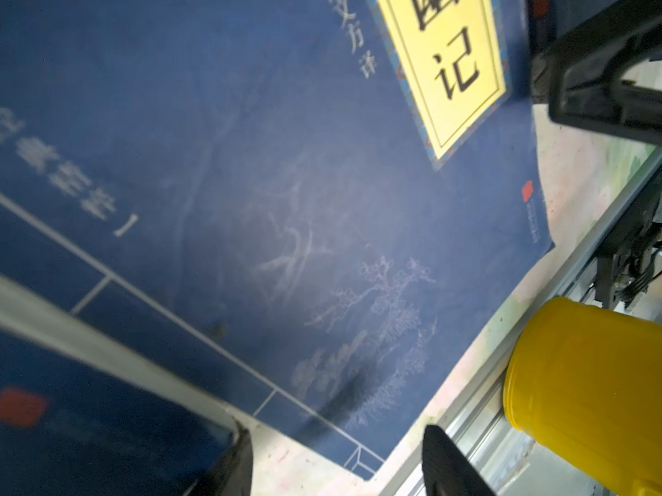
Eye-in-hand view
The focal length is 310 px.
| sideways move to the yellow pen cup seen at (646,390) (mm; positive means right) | +144 |
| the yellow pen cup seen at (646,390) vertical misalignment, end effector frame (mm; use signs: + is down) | +25 |
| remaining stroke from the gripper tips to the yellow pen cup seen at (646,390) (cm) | 3.9 |
